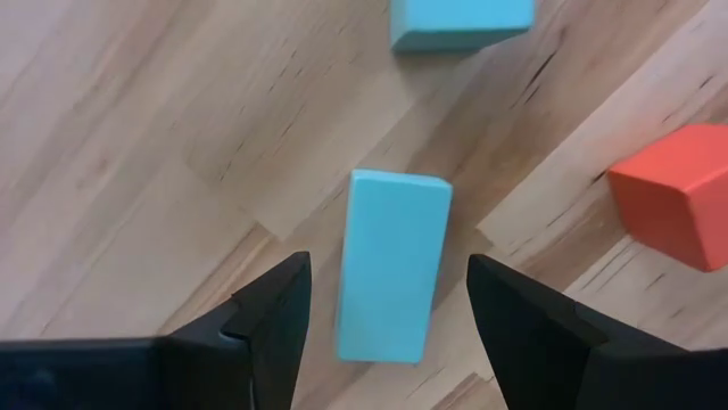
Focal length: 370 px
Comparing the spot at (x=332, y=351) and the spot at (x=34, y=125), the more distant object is the spot at (x=332, y=351).
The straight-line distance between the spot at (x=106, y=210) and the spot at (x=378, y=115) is 83 mm.
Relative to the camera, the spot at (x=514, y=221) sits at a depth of 119 mm.
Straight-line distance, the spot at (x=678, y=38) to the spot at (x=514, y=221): 72 mm.
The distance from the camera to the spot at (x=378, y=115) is 106 mm.
